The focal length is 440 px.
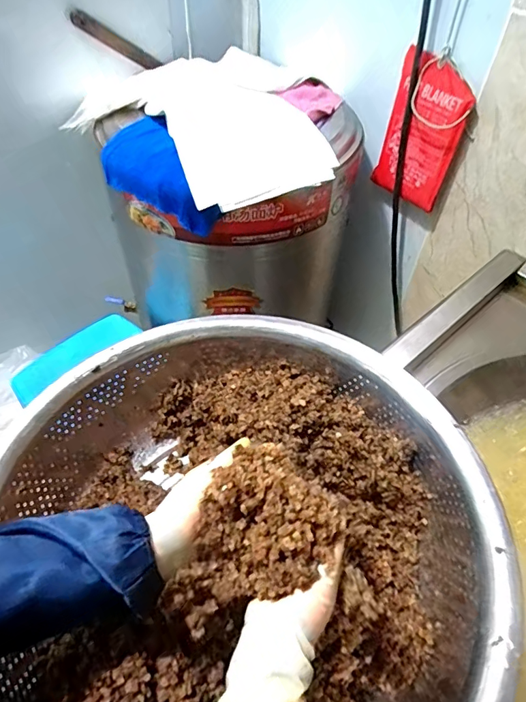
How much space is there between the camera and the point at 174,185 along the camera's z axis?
81.4 centimetres

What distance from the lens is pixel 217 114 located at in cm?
94.1

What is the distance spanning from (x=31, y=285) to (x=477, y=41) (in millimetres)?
1246

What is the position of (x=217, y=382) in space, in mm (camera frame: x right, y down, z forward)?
(-70, 48, 684)

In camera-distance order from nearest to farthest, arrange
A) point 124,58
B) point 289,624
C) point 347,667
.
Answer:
point 289,624
point 347,667
point 124,58

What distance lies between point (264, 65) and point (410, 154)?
0.411 m

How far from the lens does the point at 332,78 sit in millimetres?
1362

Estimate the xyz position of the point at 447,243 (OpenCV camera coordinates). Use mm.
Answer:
(476, -277, 1145)

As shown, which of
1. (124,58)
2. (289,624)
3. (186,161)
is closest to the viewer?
(289,624)

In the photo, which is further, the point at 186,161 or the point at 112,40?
the point at 112,40

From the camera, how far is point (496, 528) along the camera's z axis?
18.04 inches

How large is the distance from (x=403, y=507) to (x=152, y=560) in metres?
0.344

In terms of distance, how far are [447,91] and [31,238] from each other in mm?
1039

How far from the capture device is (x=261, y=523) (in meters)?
0.381

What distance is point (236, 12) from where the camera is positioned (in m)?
1.141

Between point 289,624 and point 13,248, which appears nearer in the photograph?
point 289,624

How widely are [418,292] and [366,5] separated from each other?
2.658ft

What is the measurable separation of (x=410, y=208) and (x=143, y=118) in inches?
26.71

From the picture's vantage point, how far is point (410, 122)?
100.1 centimetres

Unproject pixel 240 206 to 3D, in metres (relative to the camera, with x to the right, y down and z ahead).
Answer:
(-0.043, -0.271, 0.834)

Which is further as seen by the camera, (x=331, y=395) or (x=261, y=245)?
(x=261, y=245)

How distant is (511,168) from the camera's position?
0.944 meters

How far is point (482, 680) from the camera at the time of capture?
0.381 meters
